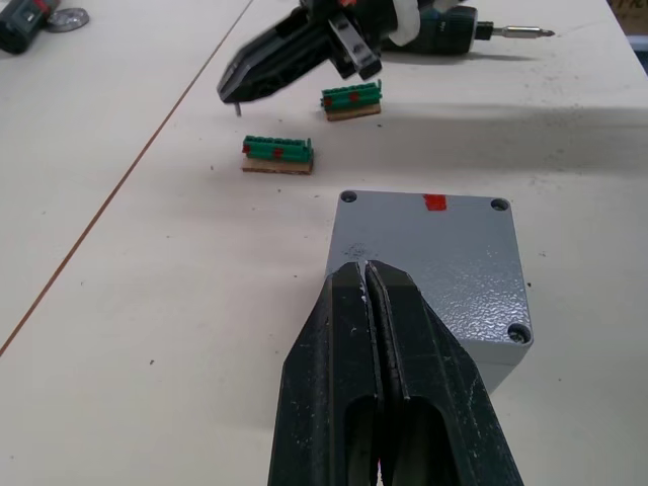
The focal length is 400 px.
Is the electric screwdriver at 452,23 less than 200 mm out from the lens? no
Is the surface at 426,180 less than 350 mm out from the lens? yes
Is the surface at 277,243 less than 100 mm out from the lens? no
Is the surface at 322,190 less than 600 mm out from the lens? yes
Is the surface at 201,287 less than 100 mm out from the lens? no
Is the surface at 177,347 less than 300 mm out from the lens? yes
